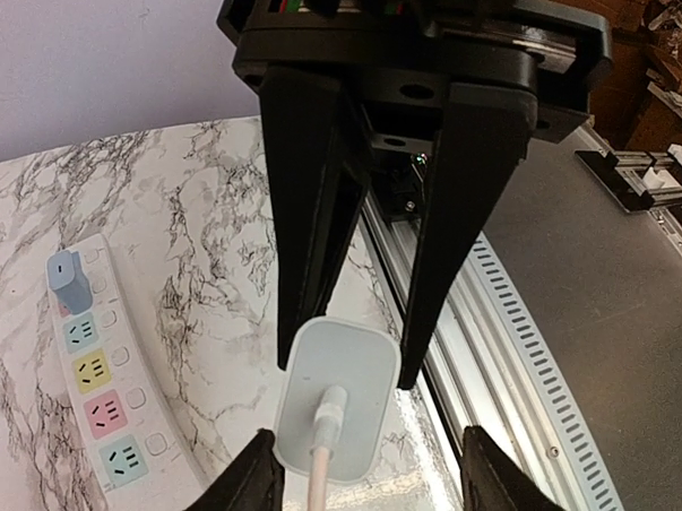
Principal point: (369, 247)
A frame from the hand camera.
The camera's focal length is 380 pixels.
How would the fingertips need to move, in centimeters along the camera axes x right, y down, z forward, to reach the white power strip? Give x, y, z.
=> -17.0, 9.9, 12.5
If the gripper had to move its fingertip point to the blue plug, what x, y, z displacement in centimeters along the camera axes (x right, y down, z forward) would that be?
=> -25.5, -2.2, 16.3
